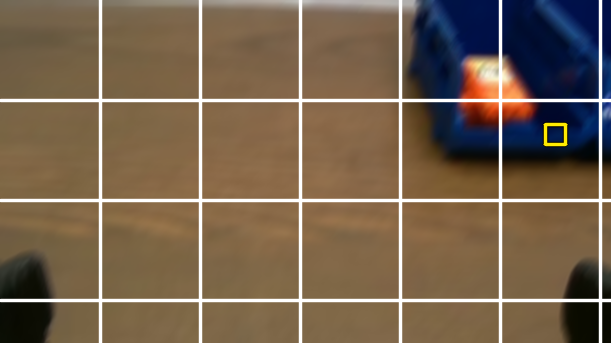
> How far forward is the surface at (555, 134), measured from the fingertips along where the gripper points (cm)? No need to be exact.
Roughly 25 cm
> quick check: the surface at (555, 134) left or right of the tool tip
Right
